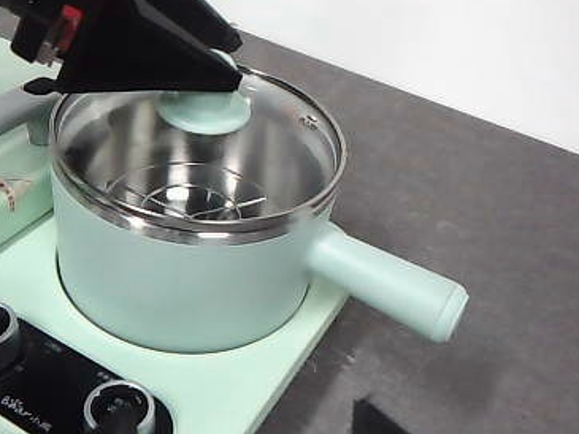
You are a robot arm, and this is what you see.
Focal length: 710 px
When pixel (x=303, y=106) and pixel (x=551, y=15) are compared by distance to the camera, the closer is pixel (x=303, y=106).
Measured from the camera, pixel (x=351, y=48) is thirty-one inches away.
The distance separating pixel (x=387, y=425) and pixel (x=351, y=48) is roughly twenty-eight inches.
A string stretched from pixel (x=272, y=338) to pixel (x=303, y=106) would measure five inches.
The distance between the lens and pixel (x=387, y=425) is four inches.
The z-distance from the camera to pixel (x=216, y=244) is thirteen inches.
The camera is separated from pixel (x=272, y=338) by sixteen inches.
From the viewpoint of this photo, pixel (x=135, y=304) is fourteen inches away.
